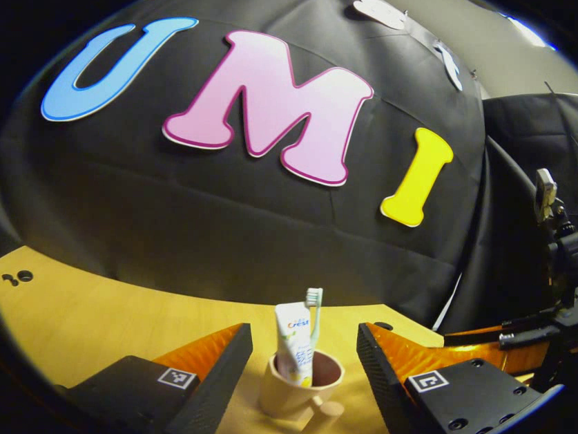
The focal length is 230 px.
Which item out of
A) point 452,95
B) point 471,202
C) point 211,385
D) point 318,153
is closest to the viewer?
point 211,385

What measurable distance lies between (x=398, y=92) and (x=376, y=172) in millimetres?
268

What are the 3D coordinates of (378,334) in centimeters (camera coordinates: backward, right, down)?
(-11.2, 5.4, 8.3)

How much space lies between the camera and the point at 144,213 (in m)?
0.328

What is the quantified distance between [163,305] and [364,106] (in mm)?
616

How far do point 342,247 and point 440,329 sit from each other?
0.653 m

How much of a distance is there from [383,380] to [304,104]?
1.489 feet

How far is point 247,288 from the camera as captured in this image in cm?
44.4

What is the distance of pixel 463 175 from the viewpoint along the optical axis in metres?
0.589

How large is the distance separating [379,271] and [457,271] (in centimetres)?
45.3

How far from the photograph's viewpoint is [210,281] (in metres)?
0.409

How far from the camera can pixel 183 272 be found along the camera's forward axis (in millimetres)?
383

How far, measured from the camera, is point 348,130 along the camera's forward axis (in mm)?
421

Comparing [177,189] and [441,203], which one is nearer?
[177,189]

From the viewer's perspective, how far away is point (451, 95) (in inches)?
19.79

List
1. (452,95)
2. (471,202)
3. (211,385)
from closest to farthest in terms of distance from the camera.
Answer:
(211,385) → (452,95) → (471,202)

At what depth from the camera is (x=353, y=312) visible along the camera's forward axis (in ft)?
1.742

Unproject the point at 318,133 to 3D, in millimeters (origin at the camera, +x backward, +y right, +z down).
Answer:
(-399, 53, -184)

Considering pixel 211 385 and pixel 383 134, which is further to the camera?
pixel 383 134

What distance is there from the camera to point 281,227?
0.433 m

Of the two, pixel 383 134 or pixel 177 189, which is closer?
pixel 177 189

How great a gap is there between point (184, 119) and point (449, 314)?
1.046 metres

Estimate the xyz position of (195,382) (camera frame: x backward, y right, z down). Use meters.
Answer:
(-0.061, -0.042, 0.076)
